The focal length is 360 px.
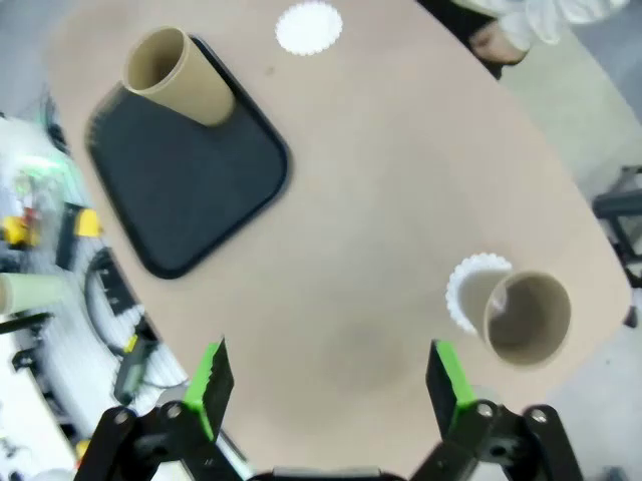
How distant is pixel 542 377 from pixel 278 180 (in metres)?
0.44

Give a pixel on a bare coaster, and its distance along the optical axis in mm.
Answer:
[309,26], 457 mm

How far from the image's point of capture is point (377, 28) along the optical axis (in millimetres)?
442

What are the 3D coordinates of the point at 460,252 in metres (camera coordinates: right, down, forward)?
(0.169, 0.001, 0.425)

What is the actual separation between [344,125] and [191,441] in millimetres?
428

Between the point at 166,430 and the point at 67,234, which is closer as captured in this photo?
the point at 166,430

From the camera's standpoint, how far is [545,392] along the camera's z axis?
0.41 meters

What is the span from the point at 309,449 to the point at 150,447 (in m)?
0.43

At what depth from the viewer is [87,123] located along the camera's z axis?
1.701 ft

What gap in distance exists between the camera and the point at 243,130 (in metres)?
0.47

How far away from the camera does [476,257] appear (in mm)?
422

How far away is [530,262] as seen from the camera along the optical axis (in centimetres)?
41.1

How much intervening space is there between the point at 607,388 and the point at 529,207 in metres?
1.43

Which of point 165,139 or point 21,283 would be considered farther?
point 21,283

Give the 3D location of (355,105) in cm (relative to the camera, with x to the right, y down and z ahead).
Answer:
(4.2, -19.0, 44.6)

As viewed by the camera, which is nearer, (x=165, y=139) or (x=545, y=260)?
(x=545, y=260)

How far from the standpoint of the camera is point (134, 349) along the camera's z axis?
61.1 centimetres

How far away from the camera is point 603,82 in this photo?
1.14m
